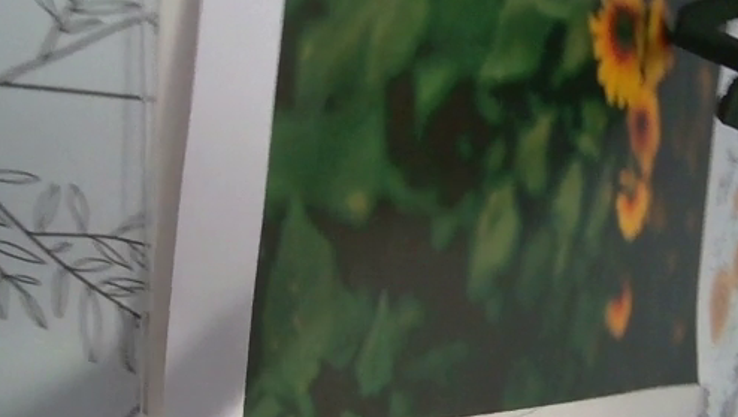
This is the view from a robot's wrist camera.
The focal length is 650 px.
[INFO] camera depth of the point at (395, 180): 136 mm
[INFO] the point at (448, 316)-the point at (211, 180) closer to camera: the point at (211, 180)
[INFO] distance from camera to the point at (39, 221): 83 mm
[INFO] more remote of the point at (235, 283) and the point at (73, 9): the point at (235, 283)
